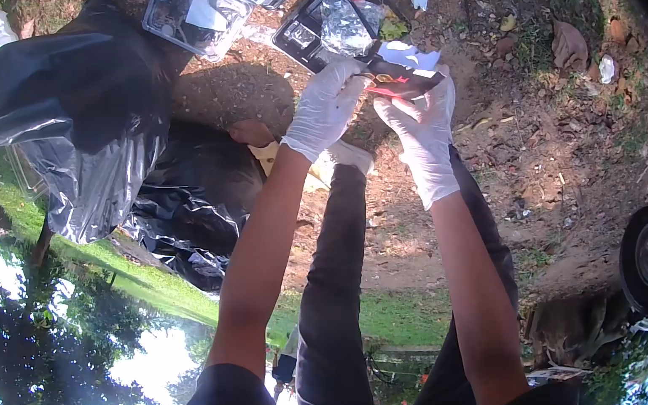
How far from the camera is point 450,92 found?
0.543 metres

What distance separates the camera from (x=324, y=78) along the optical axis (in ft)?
0.970

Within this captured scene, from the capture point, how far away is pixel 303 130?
313 millimetres

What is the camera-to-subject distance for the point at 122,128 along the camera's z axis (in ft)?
1.066

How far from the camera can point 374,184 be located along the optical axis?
37.77 inches

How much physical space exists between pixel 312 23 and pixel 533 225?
119.9 cm

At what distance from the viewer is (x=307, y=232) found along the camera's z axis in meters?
1.339

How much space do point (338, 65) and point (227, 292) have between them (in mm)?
323

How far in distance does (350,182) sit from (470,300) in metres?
0.489

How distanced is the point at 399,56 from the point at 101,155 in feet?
1.521

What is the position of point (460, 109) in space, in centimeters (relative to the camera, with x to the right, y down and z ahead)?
(37.6, -25.7, 60.7)

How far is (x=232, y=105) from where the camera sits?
0.736 meters

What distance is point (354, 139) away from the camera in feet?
2.590

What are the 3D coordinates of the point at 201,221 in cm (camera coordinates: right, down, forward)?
(-35.1, 5.3, 68.2)

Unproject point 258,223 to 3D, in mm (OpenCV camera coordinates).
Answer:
(-80, 25, 311)

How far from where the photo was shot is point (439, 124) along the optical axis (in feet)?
1.008
